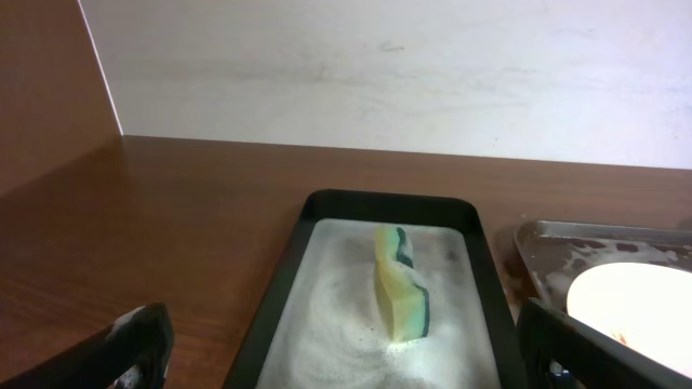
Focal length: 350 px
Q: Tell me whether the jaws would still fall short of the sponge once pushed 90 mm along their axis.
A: Yep
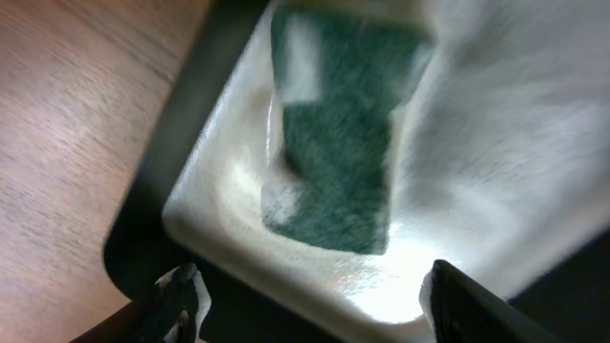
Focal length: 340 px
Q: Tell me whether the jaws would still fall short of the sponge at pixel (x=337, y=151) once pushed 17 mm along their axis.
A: Yep
